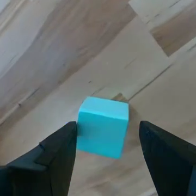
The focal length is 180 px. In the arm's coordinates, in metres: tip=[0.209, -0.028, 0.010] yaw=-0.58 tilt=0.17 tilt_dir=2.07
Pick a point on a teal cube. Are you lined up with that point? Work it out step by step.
Teal cube: at (103, 127)
Going straight down, the gripper lands at: (110, 130)
Offset right in the picture ≈ -0.004 m
Offset up in the picture ≈ 0.004 m
Picture right, in the arm's axes = (cos(yaw), sin(yaw)) = (cos(-0.58), sin(-0.58)) = (0.836, -0.548)
Picture up, in the arm's axes = (-sin(yaw), cos(yaw)) = (0.548, 0.836)
Move = offset right × picture right + offset up × picture up = -0.004 × (0.836, -0.548) + 0.004 × (0.548, 0.836) = (-0.001, 0.006) m
Target = tip + move = (0.209, -0.028) + (-0.001, 0.006) = (0.208, -0.022) m
Length of the move = √((-0.001)² + 0.006²) = 0.006 m
Lined up (within 0.02 m)? 0.006 < 0.02, so yes
